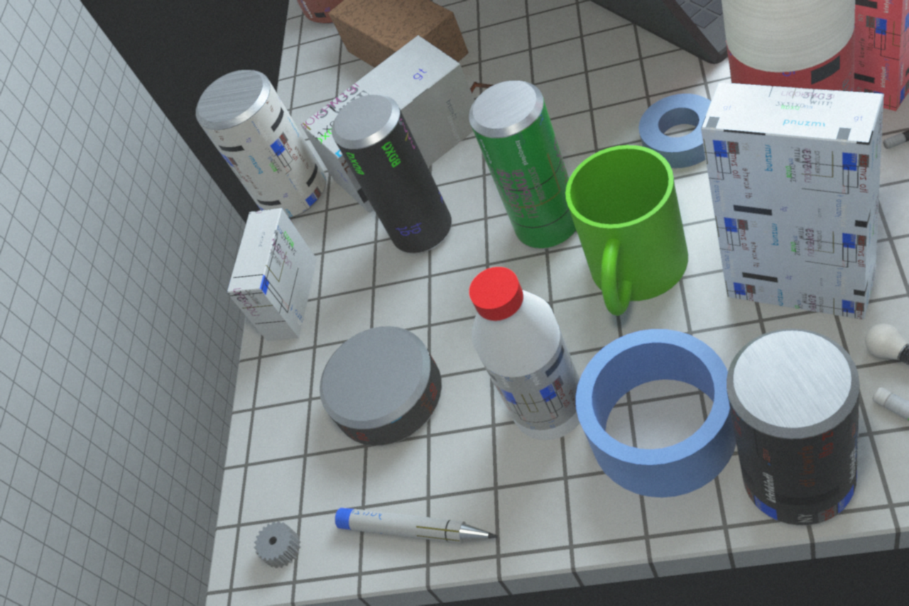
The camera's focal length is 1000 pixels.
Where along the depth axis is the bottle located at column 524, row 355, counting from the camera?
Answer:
Approximately 23.6 inches.
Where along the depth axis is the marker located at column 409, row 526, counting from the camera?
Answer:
Approximately 26.0 inches.
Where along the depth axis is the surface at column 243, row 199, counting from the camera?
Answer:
Approximately 93.0 inches.
